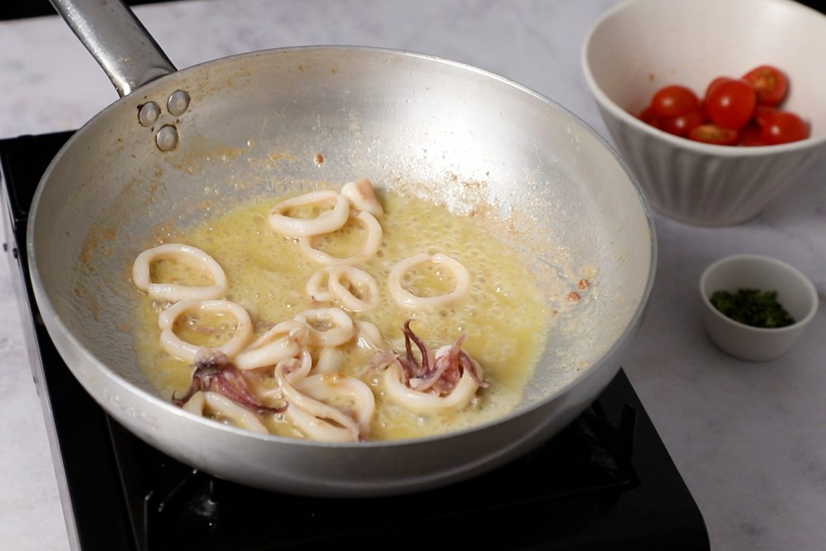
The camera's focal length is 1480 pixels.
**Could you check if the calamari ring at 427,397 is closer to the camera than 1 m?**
yes

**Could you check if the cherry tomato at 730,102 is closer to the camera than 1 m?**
yes

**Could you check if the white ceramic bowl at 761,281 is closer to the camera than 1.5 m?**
yes

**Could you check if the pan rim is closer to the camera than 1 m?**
yes

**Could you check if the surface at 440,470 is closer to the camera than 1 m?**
yes

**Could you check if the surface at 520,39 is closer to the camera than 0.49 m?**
no

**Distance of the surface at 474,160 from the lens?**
0.79 m

